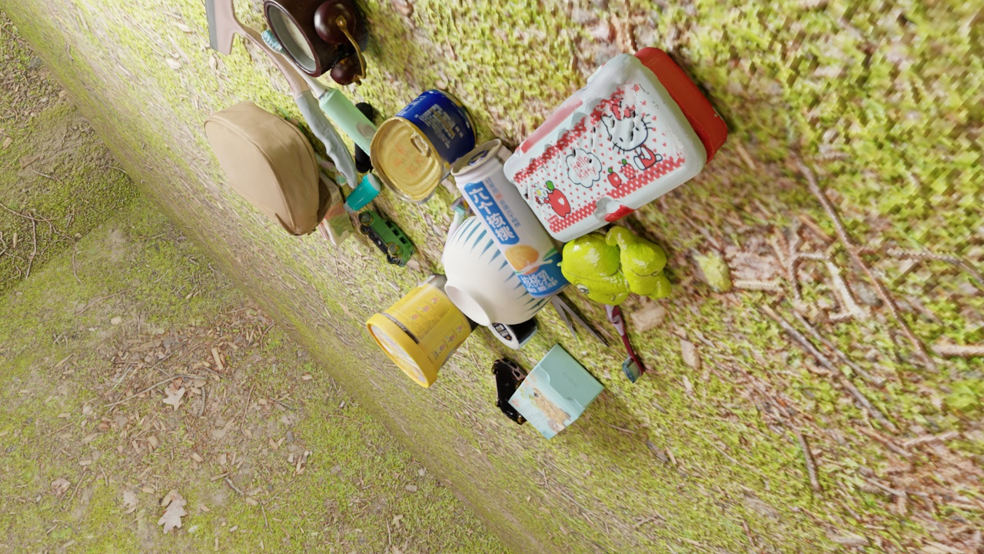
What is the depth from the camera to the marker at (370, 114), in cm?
77.8
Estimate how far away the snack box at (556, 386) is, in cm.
86.5
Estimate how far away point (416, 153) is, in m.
0.622
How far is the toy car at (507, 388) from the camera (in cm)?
100.7
